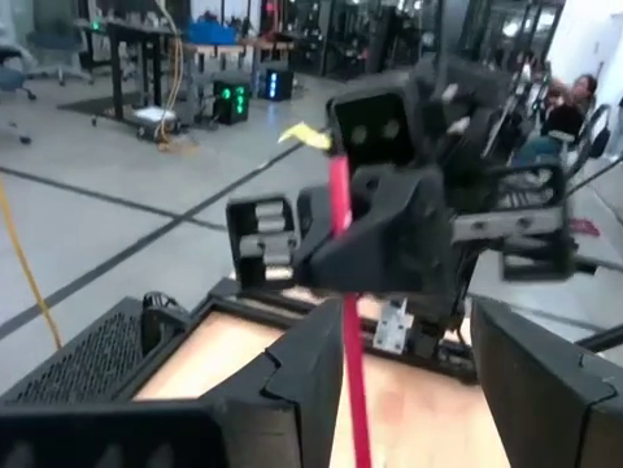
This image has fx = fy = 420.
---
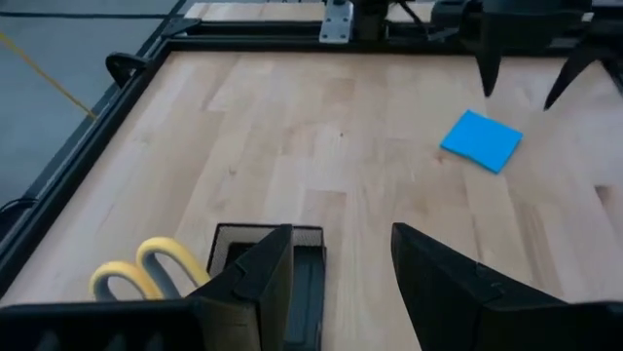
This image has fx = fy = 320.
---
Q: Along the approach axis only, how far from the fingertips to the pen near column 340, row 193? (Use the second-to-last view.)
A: ~6.0 centimeters
